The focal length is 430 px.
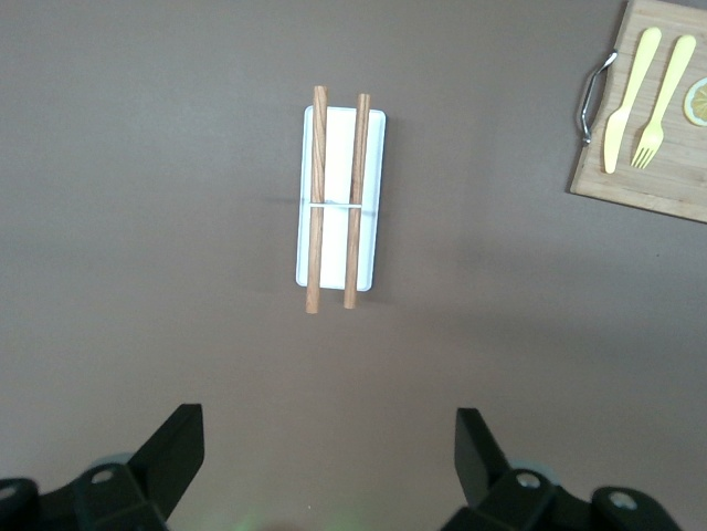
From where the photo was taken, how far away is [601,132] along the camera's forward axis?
1.782 ft

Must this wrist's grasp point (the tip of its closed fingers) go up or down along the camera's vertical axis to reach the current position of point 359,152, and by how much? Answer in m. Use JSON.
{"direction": "up", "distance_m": 0.193}

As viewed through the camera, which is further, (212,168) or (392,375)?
(392,375)

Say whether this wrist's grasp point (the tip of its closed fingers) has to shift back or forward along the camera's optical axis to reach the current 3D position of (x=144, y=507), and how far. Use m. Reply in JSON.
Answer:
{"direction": "back", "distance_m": 0.074}

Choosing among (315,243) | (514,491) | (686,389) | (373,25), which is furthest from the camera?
(686,389)

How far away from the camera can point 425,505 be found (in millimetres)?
671

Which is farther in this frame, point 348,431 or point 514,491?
point 348,431

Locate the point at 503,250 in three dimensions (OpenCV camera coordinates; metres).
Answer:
(0.202, -0.027, 0.592)

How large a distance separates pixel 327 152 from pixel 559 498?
516 millimetres

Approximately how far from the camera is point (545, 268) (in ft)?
1.95

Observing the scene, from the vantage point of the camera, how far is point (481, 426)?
136 mm

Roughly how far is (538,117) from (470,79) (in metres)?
0.10

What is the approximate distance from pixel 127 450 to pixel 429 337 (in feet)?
1.66

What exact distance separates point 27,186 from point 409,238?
1.771ft

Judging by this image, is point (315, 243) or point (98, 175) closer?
point (315, 243)

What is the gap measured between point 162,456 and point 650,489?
78.7cm

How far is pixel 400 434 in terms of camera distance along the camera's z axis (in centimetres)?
64.9

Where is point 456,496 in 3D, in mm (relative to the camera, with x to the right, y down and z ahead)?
(156, 354, 666)

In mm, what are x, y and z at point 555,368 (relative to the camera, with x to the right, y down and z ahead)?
(289, 144, 622)

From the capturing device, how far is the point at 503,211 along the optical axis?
582 millimetres

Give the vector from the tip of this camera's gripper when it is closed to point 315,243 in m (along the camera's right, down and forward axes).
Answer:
(-0.035, -0.091, 0.300)

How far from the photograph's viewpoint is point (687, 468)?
25.35 inches

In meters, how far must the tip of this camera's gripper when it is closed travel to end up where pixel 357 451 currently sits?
0.54

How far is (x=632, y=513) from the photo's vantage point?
0.303 feet

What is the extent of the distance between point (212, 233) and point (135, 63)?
0.24 metres

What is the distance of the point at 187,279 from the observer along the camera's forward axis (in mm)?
614

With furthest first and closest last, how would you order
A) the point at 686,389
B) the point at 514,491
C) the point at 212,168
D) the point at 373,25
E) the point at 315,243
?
the point at 686,389 → the point at 212,168 → the point at 373,25 → the point at 315,243 → the point at 514,491
